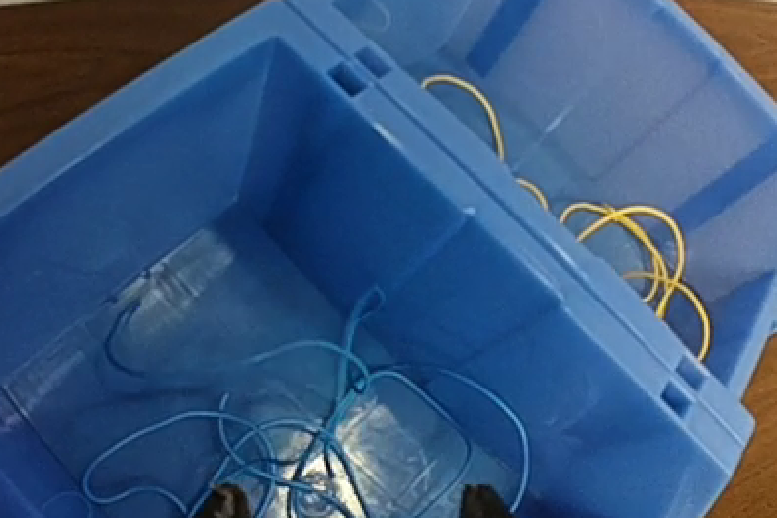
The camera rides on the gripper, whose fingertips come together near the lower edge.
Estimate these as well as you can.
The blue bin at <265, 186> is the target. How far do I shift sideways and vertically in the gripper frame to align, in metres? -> 0.034 metres to the left, 0.024 metres down.
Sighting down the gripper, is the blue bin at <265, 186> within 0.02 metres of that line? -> No.
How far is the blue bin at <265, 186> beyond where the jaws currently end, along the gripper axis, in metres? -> ~0.167 metres.
